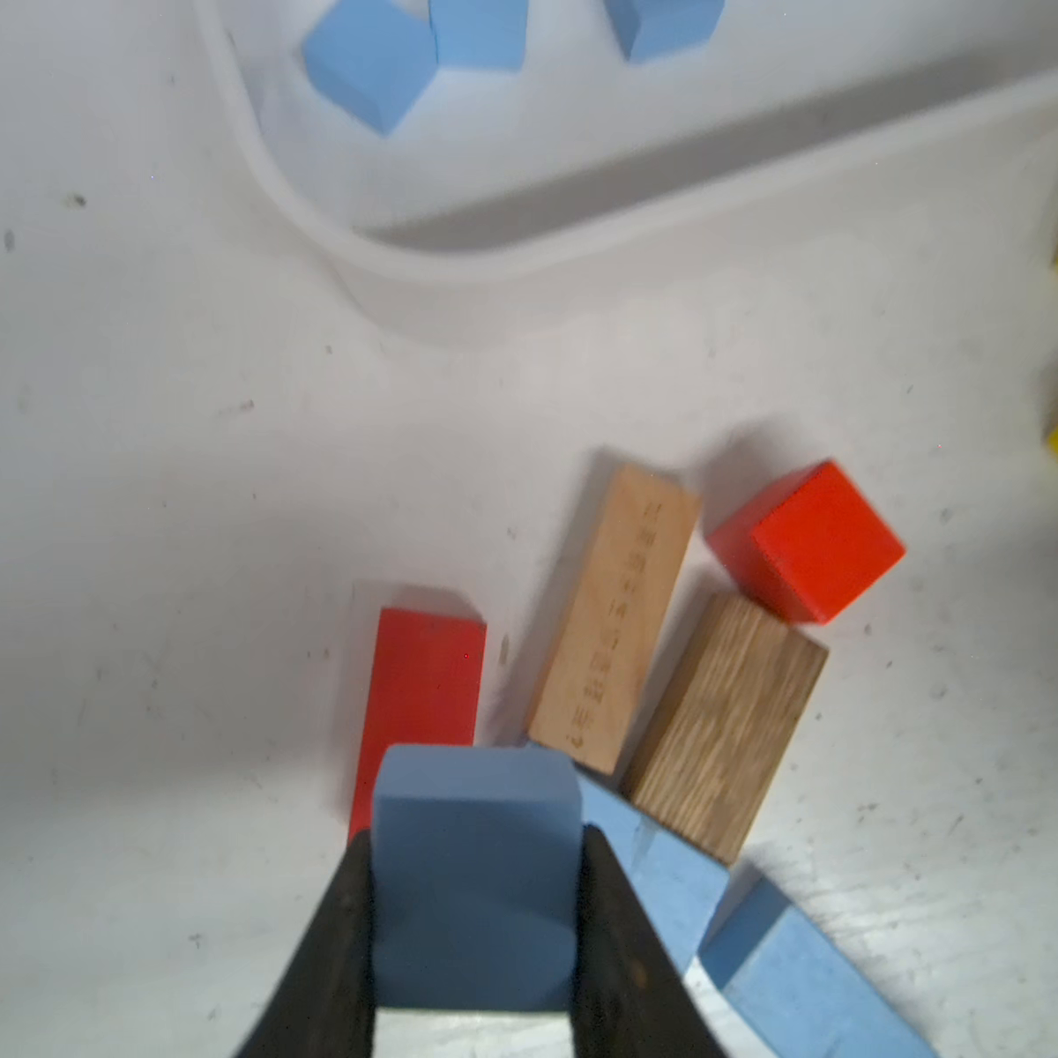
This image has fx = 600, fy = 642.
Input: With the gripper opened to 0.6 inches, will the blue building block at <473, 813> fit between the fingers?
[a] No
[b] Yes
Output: [a]
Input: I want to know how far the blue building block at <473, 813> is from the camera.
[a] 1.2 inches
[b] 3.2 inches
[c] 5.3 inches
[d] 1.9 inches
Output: [b]
